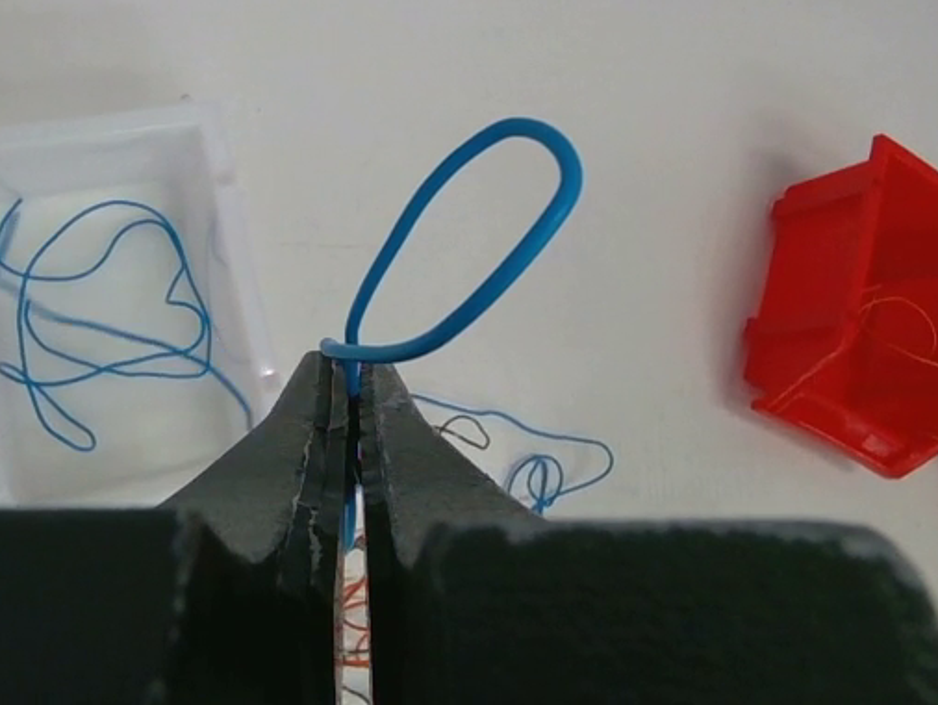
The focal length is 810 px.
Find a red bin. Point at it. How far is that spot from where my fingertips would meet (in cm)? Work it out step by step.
Where the fingertips would meet: pixel (357, 372), depth: about 14.9 cm
Red bin: pixel (881, 338), depth: about 54.4 cm
Ahead = object depth - fingertip depth = 54.4 - 14.9 = 39.5 cm
Right of the fingertips: about 35.3 cm
Down from the fingertips: about 2.7 cm
Total distance = sqrt(ahead^2 + right^2 + down^2) = sqrt(39.5^2 + 35.3^2 + 2.7^2) = 53.0 cm
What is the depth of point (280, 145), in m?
0.44
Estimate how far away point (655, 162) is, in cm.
52.5
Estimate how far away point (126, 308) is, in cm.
39.4
